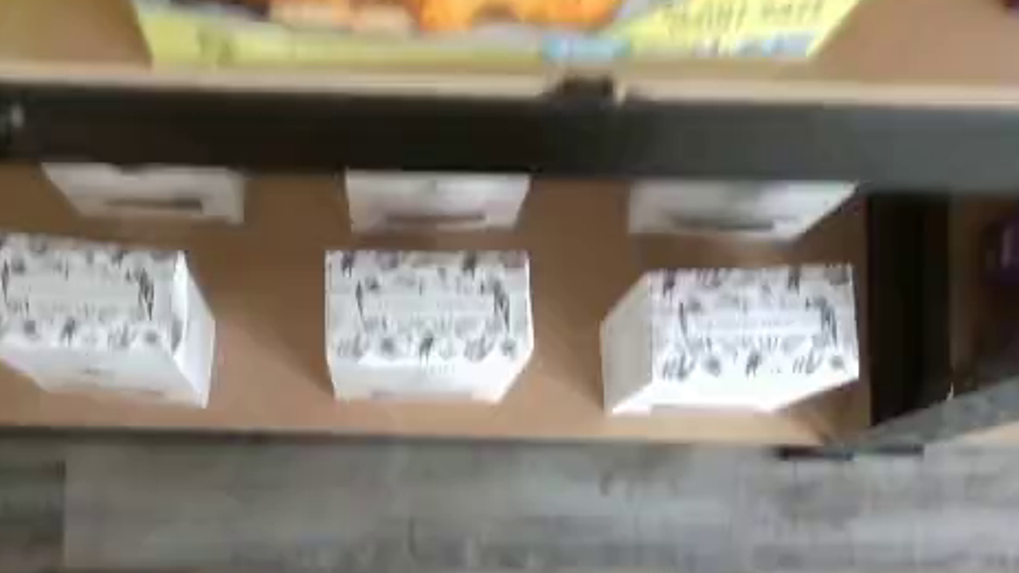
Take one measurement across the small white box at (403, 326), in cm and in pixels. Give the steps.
True size ≈ 12.2 cm
Edges: (326, 326), (532, 326)
Size in pixels = 532 − 326 = 206 px
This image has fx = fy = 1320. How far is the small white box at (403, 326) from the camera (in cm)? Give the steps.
Depth = focal length × true size / size in pixels = 1320 × 12.2 / 206 = 78.2 cm
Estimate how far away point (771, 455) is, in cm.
102.5
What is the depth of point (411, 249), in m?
0.976
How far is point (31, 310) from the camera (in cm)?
77.8
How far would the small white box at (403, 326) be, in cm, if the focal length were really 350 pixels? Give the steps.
Depth = focal length × true size / size in pixels = 350 × 12.2 / 206 = 20.7 cm
